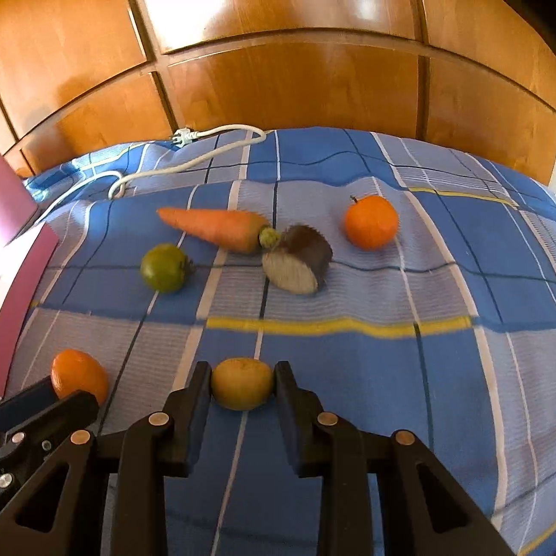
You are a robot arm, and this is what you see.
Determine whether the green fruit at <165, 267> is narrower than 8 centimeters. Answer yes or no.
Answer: yes
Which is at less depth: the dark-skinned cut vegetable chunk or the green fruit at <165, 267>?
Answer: dark-skinned cut vegetable chunk
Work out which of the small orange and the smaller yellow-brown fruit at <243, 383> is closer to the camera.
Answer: smaller yellow-brown fruit
